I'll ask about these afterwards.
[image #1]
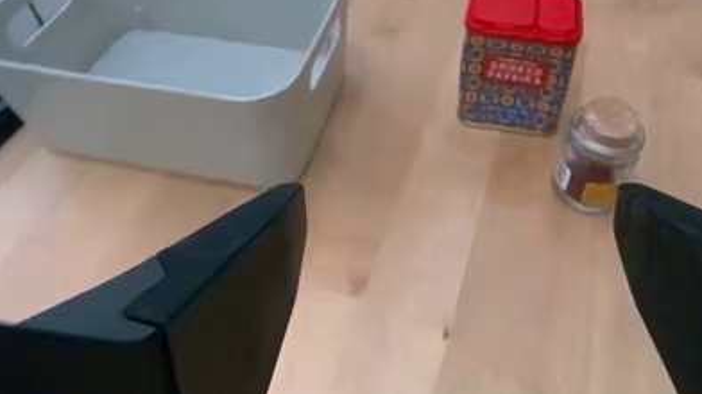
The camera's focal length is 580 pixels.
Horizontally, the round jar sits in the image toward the right.
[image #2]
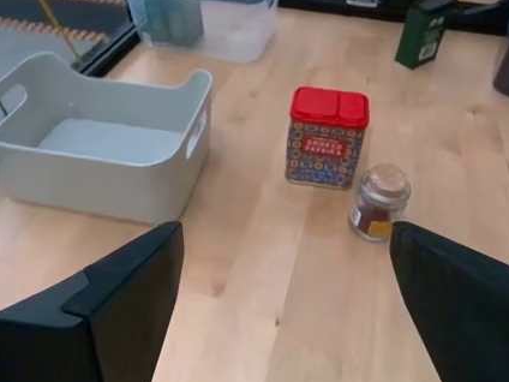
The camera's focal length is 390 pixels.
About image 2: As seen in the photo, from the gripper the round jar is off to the right.
